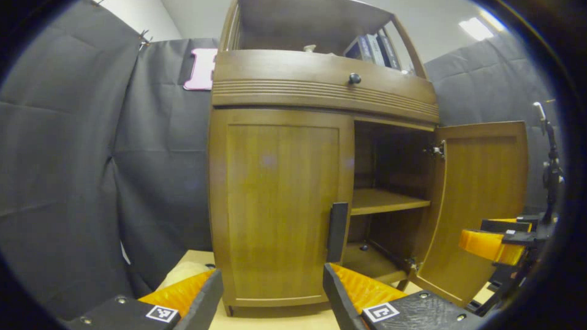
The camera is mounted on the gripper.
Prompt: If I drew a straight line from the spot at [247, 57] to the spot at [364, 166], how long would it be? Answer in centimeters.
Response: 64.2

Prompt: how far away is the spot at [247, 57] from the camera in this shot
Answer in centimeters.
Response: 35.2

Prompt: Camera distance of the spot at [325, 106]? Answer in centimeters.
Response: 38.1

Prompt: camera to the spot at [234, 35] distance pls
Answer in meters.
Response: 0.461

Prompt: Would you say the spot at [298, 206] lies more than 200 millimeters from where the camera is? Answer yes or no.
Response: Yes

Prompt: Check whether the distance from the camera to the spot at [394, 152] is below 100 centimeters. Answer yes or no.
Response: Yes

